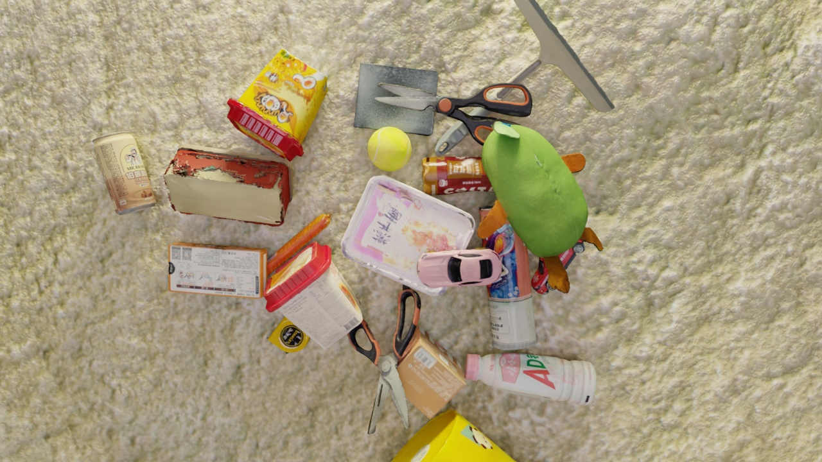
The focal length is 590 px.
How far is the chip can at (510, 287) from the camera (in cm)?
89.4
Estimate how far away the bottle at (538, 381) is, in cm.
91.8
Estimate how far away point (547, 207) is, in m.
0.771
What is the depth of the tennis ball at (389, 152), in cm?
87.2
